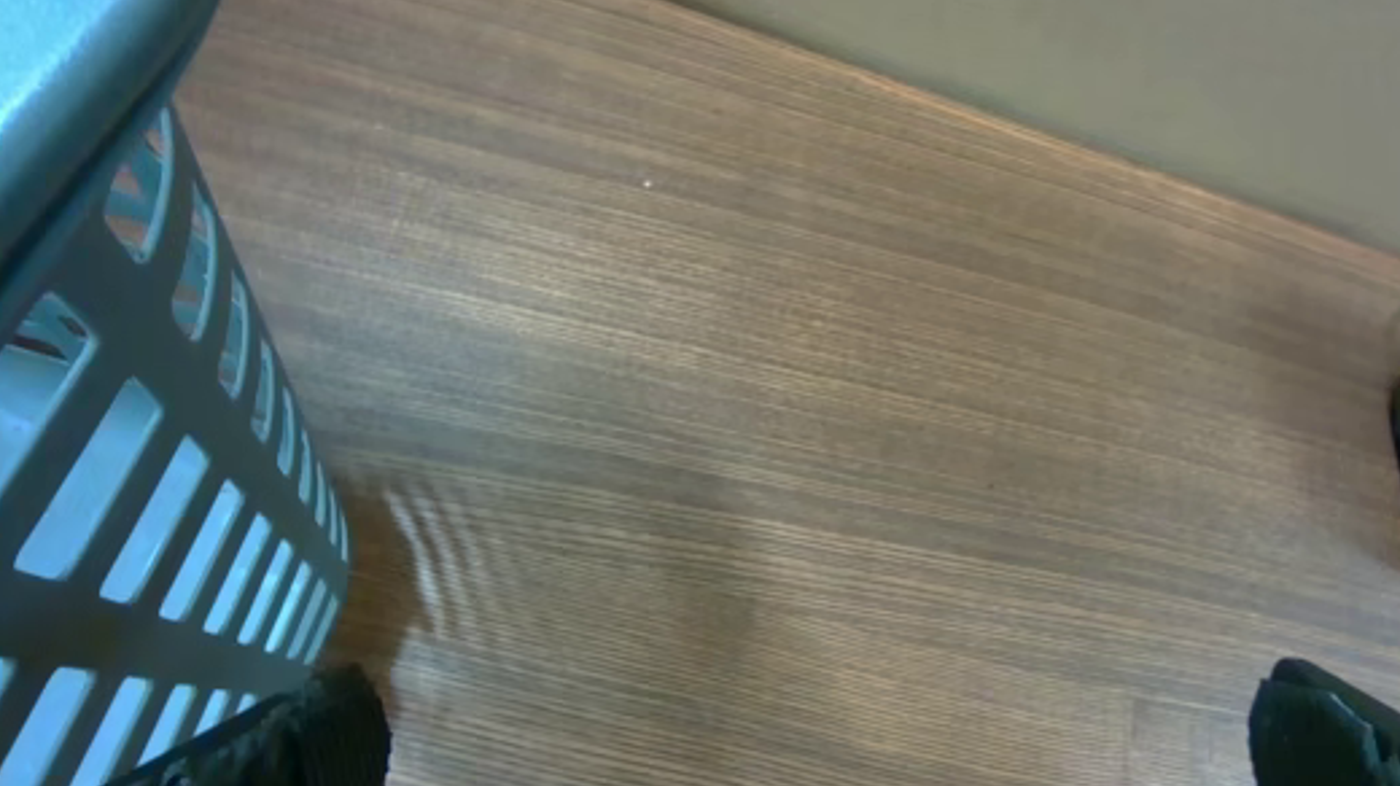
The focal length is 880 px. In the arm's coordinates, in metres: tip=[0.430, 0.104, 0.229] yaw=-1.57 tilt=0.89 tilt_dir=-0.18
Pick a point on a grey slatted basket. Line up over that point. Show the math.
Grey slatted basket: at (154, 528)
Where the gripper would land: (670, 760)
Gap right in the image ≈ -0.099 m
Gap up in the image ≈ 0.030 m
Image right, in the arm's axes = (cos(yaw), sin(yaw)) = (cos(-1.57), sin(-1.57)) = (0.001, -1.000)
Image up, in the arm's axes = (-sin(yaw), cos(yaw)) = (1.000, 0.001)
Move = gap right × image right + gap up × image up = -0.099 × (0.001, -1.000) + 0.030 × (1.000, 0.001) = (0.030, 0.099) m
Goal = tip + move = (0.430, 0.104) + (0.030, 0.099) = (0.460, 0.203) m
Distance to move = √(0.030² + 0.099²) = 0.103 m
Lined up already (within 0.02 m)? 0.103 ≥ 0.02, so no
